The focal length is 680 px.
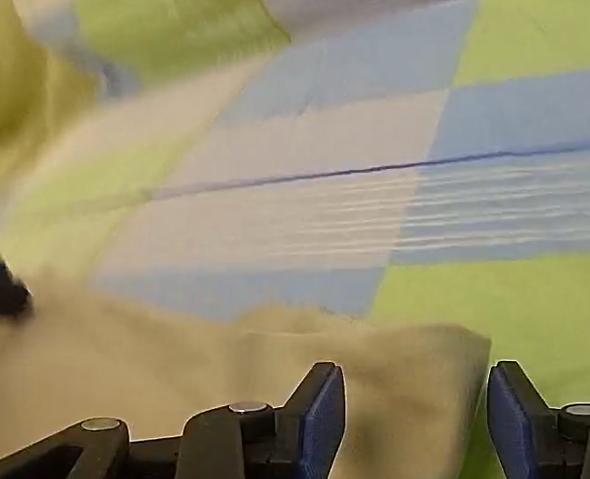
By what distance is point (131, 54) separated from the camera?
580mm

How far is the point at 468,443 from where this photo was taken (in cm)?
15.0

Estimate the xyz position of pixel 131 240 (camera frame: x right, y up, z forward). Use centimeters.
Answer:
(-8.7, -0.1, 35.3)

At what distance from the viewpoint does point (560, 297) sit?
196 millimetres

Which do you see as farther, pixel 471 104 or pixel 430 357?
pixel 471 104

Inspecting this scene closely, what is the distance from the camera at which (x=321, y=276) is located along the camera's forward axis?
0.26 metres

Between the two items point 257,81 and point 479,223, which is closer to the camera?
point 479,223

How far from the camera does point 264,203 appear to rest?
12.82 inches

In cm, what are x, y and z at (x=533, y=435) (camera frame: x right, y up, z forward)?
(3.6, -3.0, 9.6)

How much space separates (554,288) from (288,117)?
0.766ft

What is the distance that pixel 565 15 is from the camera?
14.30 inches

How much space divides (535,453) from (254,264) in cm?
20.0

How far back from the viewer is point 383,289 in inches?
9.33

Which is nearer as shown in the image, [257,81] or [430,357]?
[430,357]

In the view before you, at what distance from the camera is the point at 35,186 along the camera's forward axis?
0.52m

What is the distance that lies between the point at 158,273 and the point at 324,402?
0.21 m

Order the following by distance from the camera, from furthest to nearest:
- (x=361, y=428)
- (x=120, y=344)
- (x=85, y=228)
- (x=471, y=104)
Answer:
(x=85, y=228) > (x=471, y=104) > (x=120, y=344) > (x=361, y=428)

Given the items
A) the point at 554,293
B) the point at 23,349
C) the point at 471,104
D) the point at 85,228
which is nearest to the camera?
the point at 554,293

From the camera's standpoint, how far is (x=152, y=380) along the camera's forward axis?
21.6cm

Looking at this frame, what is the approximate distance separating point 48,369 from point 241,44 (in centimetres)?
36.8

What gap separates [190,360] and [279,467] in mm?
126

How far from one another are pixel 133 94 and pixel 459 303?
467 millimetres

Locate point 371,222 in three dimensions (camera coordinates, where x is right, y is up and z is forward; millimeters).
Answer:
(31, 7, 274)
